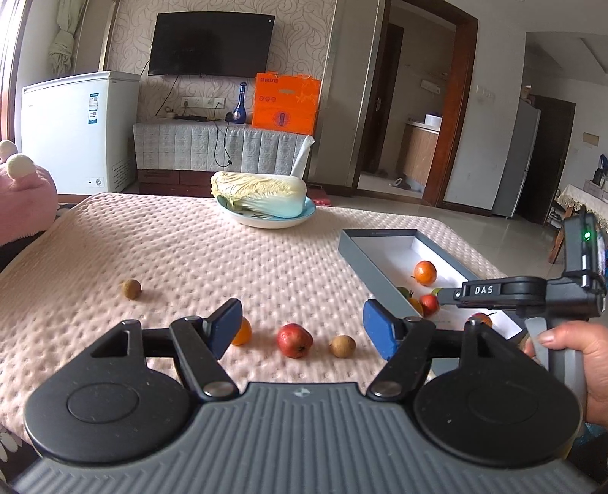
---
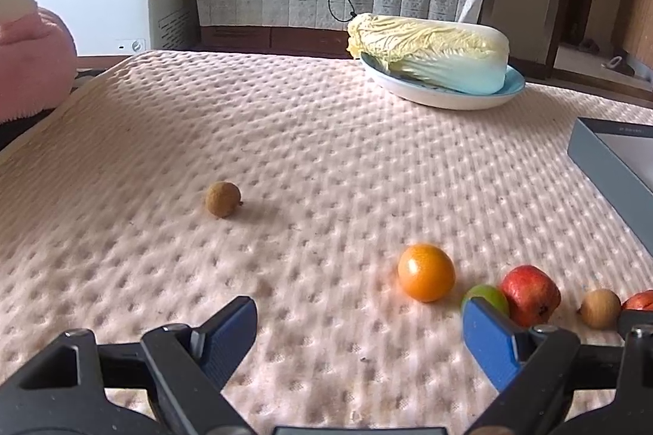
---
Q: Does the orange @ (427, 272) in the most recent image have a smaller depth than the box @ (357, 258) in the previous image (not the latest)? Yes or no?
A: yes
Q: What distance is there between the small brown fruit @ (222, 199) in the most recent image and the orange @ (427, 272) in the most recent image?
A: 0.144 m
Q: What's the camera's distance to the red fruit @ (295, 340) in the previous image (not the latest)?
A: 0.263 m
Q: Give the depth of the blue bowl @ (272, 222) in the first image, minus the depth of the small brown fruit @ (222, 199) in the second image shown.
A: 0.215 m
